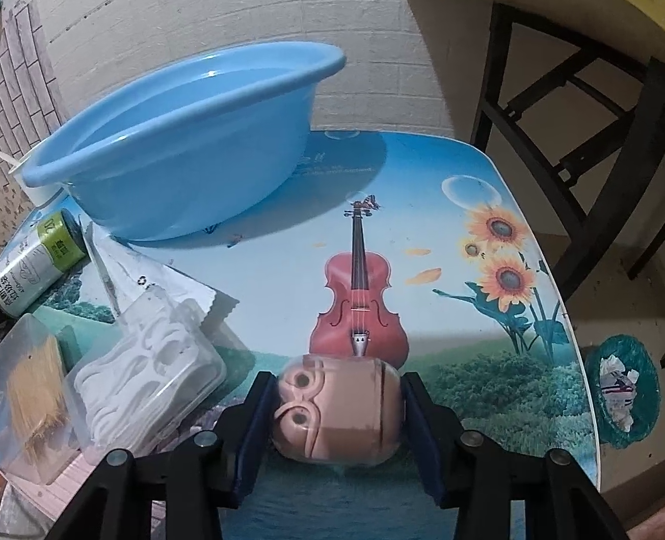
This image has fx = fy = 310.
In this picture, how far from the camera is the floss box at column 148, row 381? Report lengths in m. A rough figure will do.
0.11
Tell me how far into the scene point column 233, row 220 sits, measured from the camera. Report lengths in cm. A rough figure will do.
21
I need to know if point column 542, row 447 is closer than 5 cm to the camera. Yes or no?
No.
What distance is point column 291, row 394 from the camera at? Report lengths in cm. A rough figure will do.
10
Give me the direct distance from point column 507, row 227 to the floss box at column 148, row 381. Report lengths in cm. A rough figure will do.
23
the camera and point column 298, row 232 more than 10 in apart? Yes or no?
No.
